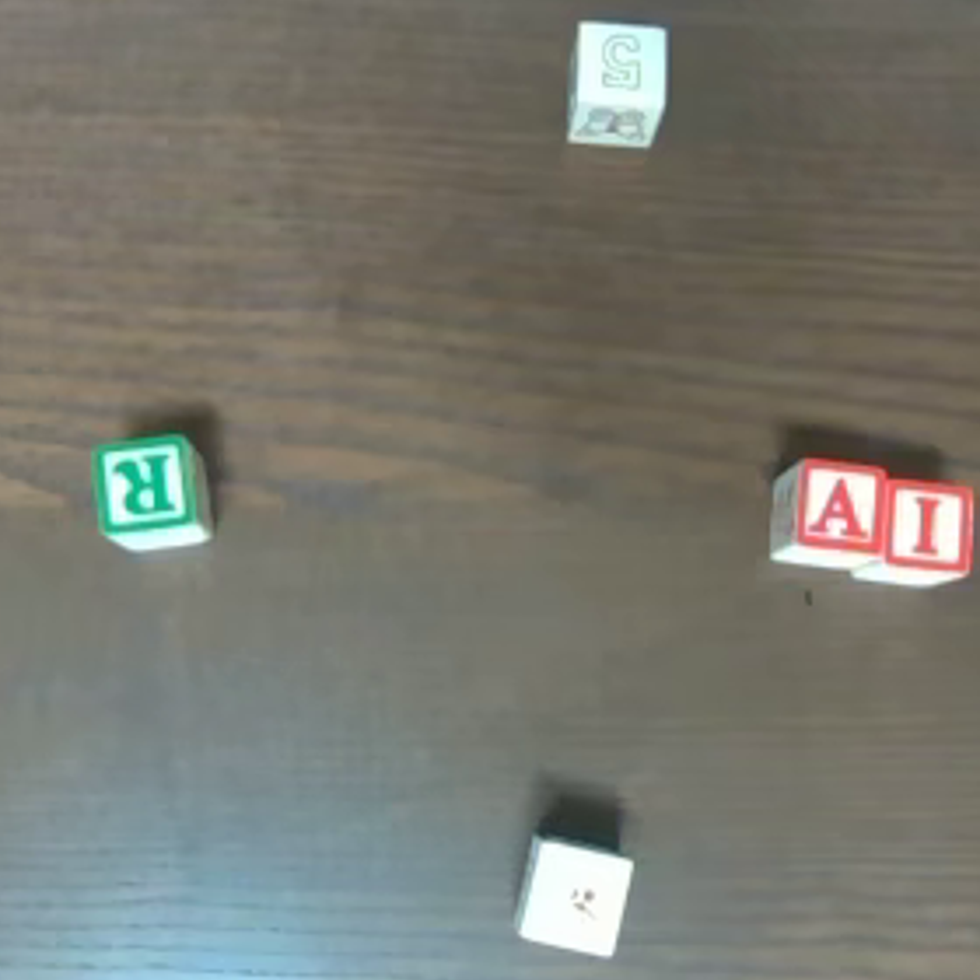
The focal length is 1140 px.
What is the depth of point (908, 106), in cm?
42.4
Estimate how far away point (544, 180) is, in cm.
41.1
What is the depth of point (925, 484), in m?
0.38
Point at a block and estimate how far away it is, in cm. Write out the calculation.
Pixel: (617, 110)
Endpoints: (571, 82), (665, 87)
Apparent size = √((665 - 571)² + (87 - 82)²) = 94 px
Real size ≈ 3.2 cm
Depth = focal length × real size / apparent size = 1140 × 3.2 / 94 = 38.8 cm
